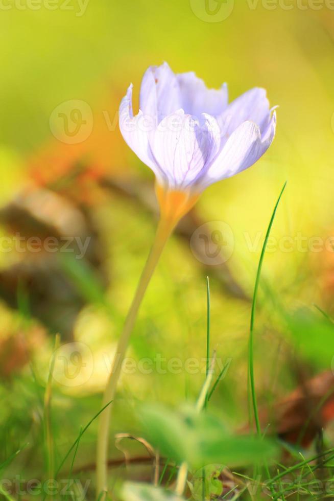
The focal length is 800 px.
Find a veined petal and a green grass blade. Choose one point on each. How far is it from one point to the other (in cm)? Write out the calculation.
Veined petal: at (136, 132), depth ≈ 23.5 cm
Green grass blade: at (252, 318), depth ≈ 25.1 cm
Offset across the image ≈ 6.6 cm
Depth offset = 25.1 - 23.5 = 1.6 cm
Straight-line distance = √(offset across the image² + depth offset²) = √(6.6² + 1.6²) = 6.8 cm
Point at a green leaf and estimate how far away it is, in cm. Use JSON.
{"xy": [200, 438], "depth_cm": 18.5}
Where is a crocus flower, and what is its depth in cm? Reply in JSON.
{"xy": [182, 173], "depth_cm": 24.6}
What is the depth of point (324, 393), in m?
0.296
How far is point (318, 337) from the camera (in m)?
0.204
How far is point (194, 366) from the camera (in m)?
0.370
